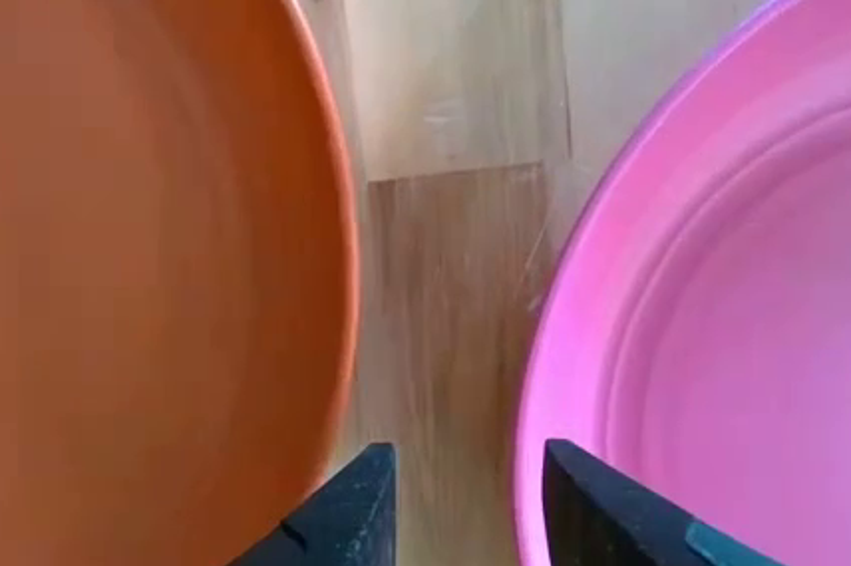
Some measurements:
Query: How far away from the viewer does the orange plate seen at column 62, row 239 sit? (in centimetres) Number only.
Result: 13.4
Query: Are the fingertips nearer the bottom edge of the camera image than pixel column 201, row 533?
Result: no
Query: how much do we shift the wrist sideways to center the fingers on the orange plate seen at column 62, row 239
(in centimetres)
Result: left: 8.4
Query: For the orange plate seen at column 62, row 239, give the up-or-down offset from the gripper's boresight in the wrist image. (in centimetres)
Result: up: 3.2
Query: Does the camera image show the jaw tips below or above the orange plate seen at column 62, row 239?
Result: below
